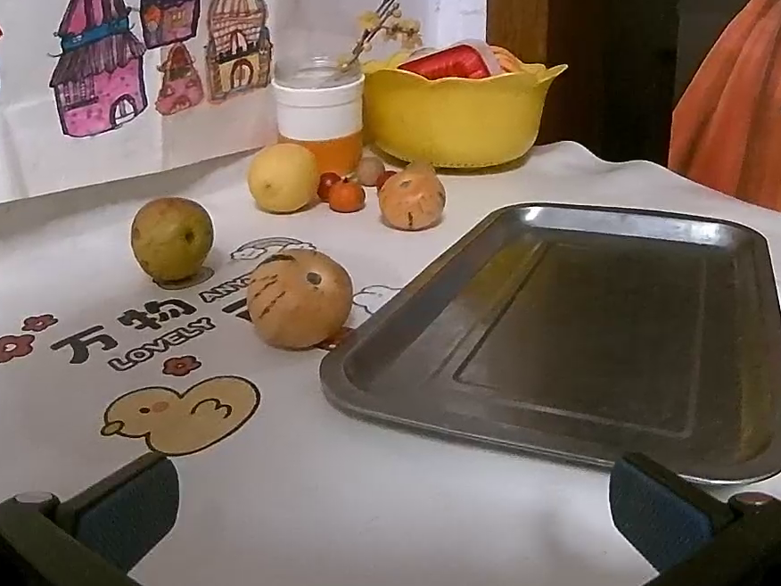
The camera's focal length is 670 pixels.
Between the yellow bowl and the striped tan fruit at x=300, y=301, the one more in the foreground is the striped tan fruit.
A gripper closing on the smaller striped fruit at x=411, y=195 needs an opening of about 5 centimetres.
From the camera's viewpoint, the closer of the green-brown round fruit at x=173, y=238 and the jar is the green-brown round fruit.
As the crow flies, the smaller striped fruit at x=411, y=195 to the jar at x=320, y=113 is 14 centimetres.
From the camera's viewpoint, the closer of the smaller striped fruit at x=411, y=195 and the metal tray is the metal tray.
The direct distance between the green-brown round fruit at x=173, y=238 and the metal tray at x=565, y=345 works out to 23 centimetres.
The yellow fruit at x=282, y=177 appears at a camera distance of 50 centimetres.
